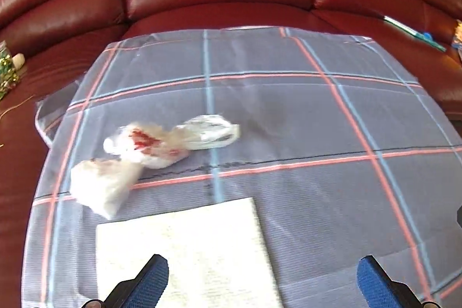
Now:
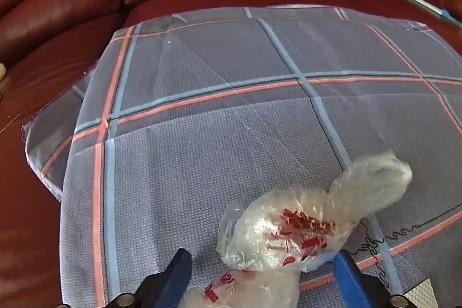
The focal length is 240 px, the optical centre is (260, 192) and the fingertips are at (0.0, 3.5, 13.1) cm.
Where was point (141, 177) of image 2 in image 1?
[96, 128]
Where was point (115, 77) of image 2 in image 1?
[100, 75]
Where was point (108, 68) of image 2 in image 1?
[98, 69]
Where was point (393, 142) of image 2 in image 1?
[256, 112]
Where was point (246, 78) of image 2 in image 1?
[172, 78]
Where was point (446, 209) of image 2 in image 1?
[290, 157]
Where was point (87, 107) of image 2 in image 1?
[80, 92]
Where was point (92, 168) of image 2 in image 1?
[74, 123]
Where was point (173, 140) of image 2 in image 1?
[118, 110]
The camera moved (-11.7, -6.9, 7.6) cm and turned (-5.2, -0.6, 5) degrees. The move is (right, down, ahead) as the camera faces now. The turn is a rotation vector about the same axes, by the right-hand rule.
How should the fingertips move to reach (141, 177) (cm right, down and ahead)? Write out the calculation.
In image 1: (96, 128)
Lens distortion: too large to triangulate
Estimated depth ≈ 14.5 cm
Right of the camera ≈ -7.9 cm
Down from the camera ≈ -1.0 cm
Offset = (right, down, depth) − fingertips = (-7.9, -1.0, 14.5) − (0.0, 3.5, 13.1) = (-7.9, -4.5, 1.4) cm
Would the fingertips close on that exact spot? no
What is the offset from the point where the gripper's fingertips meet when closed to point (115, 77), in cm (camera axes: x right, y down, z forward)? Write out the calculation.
In image 1: (100, 75)
Lens distortion: too large to triangulate
Estimated depth ≈ 19.2 cm
Right of the camera ≈ -14.9 cm
Down from the camera ≈ -11.8 cm
Offset = (right, down, depth) − fingertips = (-14.9, -11.8, 19.2) − (0.0, 3.5, 13.1) = (-14.9, -15.3, 6.1) cm
Would the fingertips close on that exact spot? no
